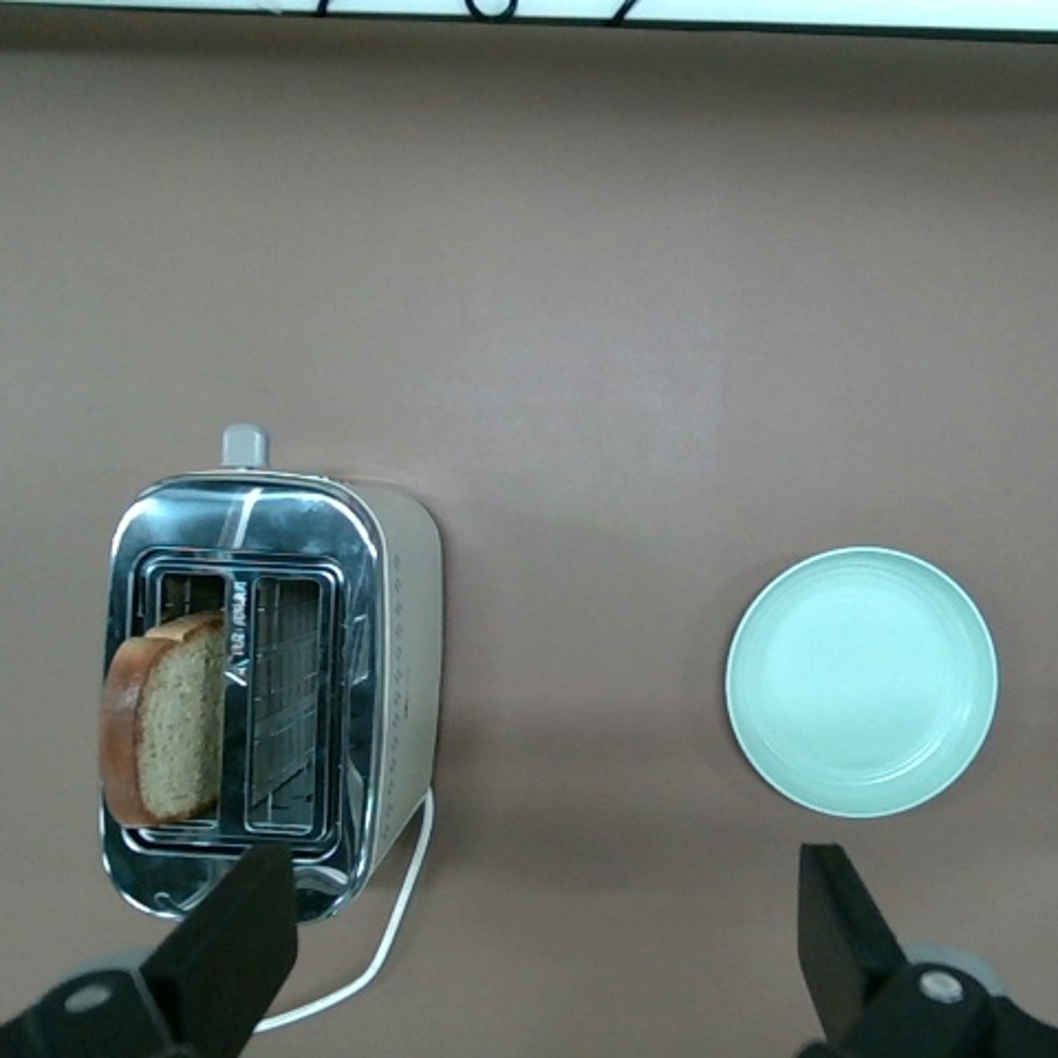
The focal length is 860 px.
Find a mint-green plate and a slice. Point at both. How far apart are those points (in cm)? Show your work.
Mint-green plate: at (858, 673), depth: about 63.6 cm
Slice: at (164, 688), depth: about 43.7 cm
Gap across the image: about 41.7 cm
Depth gap = 63.6 - 43.7 = 19.9 cm
Distance = sqrt(gap across the image^2 + depth gap^2) = sqrt(41.7^2 + 19.9^2) = 46.2 cm
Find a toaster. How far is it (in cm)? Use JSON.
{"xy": [320, 567], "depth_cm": 46.0}
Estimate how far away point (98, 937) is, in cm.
64.8
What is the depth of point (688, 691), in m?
0.643
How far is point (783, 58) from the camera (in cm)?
63.2
